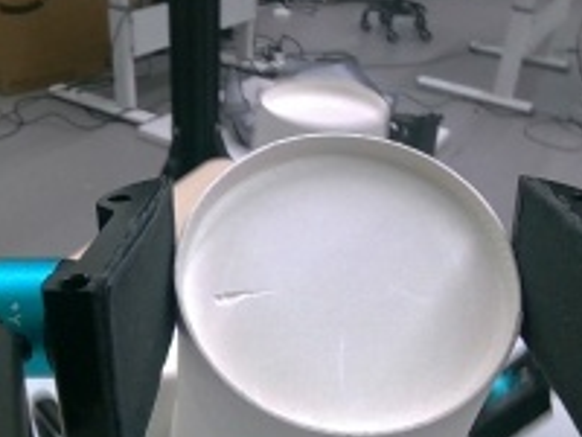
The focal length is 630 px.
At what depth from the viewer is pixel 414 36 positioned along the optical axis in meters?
3.367

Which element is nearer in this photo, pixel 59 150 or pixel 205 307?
pixel 205 307

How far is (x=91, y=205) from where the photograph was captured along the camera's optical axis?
1.754 meters

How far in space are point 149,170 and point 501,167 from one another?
1.149 meters

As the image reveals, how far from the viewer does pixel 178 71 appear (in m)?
1.324

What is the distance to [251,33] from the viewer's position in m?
2.720

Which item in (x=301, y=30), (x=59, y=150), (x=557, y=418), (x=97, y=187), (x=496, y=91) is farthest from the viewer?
(x=301, y=30)

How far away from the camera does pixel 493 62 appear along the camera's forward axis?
10.029ft

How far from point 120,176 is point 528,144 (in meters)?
1.433

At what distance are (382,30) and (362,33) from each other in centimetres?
13.3

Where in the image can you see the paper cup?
(341, 292)

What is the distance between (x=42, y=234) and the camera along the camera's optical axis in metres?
1.620

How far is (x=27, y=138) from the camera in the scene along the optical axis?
2.093 m

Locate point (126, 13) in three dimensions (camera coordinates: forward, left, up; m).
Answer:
(2.070, 0.540, 0.674)

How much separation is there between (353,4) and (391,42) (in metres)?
0.739

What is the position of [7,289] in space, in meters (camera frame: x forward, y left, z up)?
(0.079, 0.036, -0.009)

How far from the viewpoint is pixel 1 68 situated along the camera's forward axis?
2.351 metres

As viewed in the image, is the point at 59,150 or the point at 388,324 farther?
the point at 59,150
